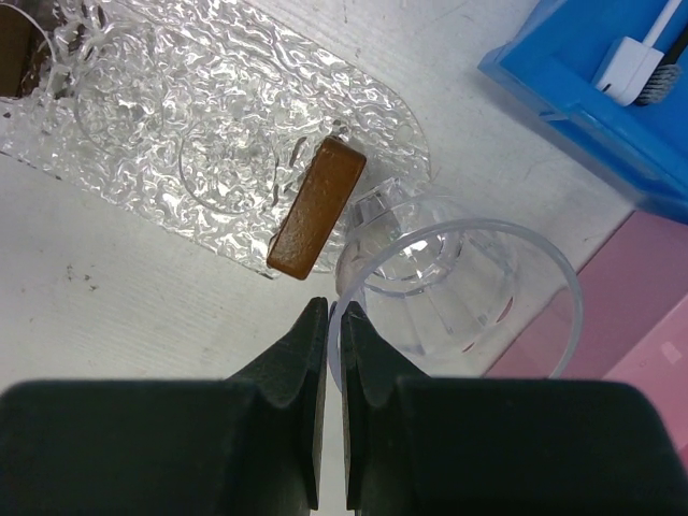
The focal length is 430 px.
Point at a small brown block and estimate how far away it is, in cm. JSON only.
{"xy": [335, 171], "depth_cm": 16.3}
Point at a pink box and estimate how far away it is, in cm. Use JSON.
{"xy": [634, 339], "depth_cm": 20.1}
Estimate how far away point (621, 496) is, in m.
0.03
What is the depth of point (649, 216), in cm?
23.5
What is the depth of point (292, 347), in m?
0.10
